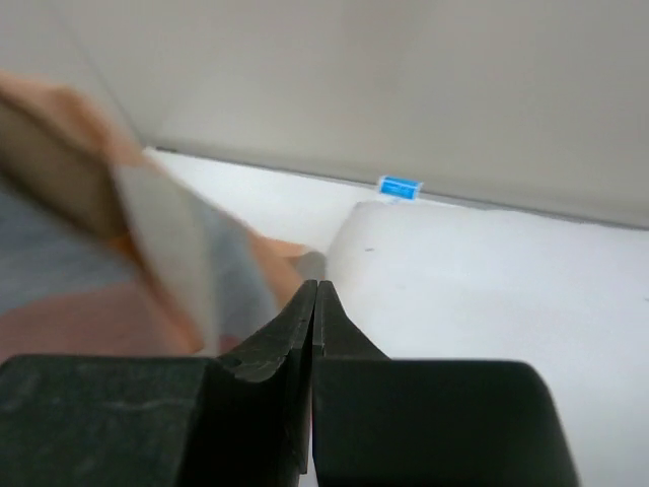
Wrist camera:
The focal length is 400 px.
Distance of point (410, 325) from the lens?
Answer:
297 millimeters
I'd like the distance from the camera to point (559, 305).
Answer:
282 millimeters
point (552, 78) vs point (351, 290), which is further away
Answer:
point (552, 78)
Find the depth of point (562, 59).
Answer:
397 millimeters
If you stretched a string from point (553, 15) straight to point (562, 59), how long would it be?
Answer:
47 millimeters
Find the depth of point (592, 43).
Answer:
377 millimeters
